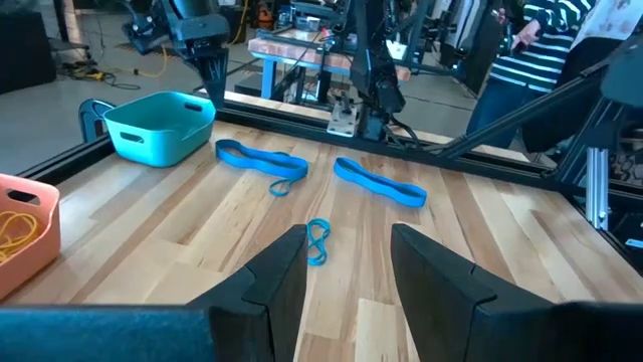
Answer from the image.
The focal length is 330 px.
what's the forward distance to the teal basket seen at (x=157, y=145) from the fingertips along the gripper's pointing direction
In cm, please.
roughly 31.0 cm

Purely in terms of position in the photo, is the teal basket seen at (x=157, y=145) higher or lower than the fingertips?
higher

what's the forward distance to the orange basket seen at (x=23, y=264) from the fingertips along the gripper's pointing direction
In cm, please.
roughly 11.6 cm

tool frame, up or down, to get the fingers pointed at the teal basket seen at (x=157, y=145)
down

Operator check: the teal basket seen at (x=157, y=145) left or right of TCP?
left

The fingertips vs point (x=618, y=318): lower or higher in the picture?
higher

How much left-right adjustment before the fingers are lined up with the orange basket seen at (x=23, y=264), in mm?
left 244 mm

